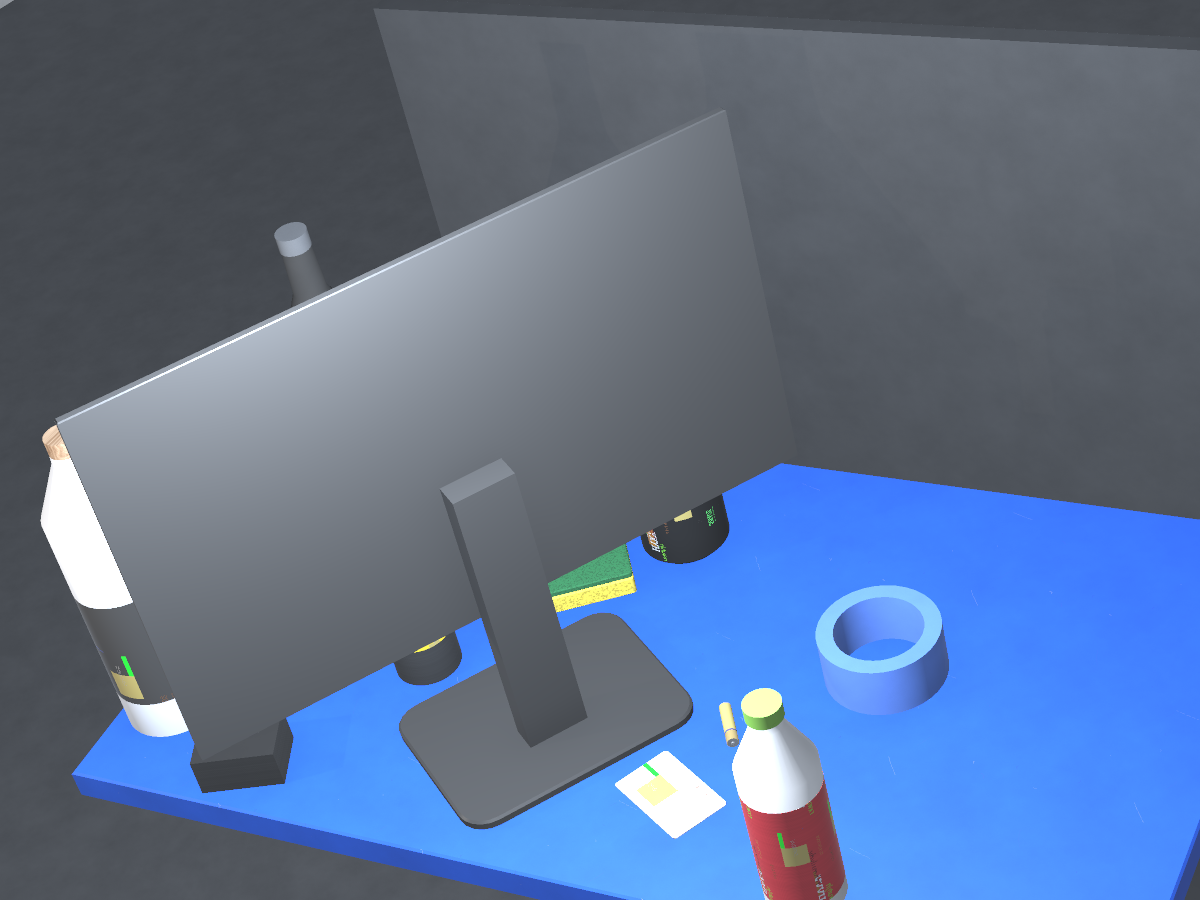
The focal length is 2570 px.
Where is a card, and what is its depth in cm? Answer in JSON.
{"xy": [670, 794], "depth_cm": 208.5}
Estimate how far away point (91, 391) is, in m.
4.315
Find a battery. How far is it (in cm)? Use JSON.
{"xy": [729, 724], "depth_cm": 212.0}
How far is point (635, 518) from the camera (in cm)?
211.5
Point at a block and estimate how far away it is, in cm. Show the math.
Location: (247, 761)
Edge pixels: (195, 776), (290, 749)
Size in pixels = √((290 − 195)² + (776 − 749)²) = 99 px
True size ≈ 8.3 cm
Depth = focal length × true size ÷ size in pixels = 2570 × 8.3 ÷ 99 = 215.5 cm
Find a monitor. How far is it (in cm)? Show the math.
Location: (453, 471)
Edge pixels: (164, 674), (782, 384)
Size in pixels = √((782 − 164)² + (674 − 384)²) = 683 px
True size ≈ 55.5 cm
Depth = focal length × true size ÷ size in pixels = 2570 × 55.5 ÷ 683 = 208.8 cm
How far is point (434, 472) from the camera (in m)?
1.995
